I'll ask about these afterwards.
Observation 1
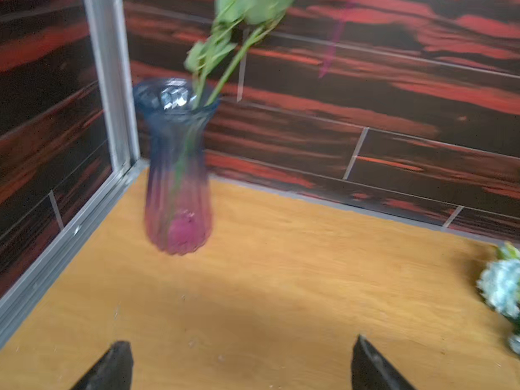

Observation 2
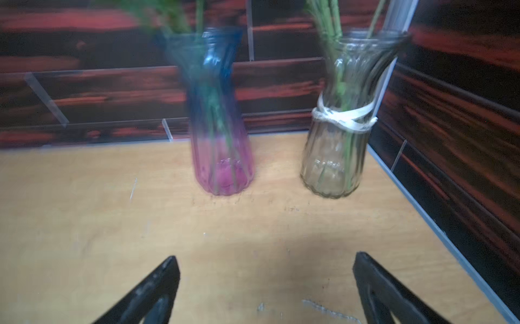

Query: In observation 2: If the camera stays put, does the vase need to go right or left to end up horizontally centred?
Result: Left
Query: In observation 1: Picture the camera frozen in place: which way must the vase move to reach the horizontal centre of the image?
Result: Right
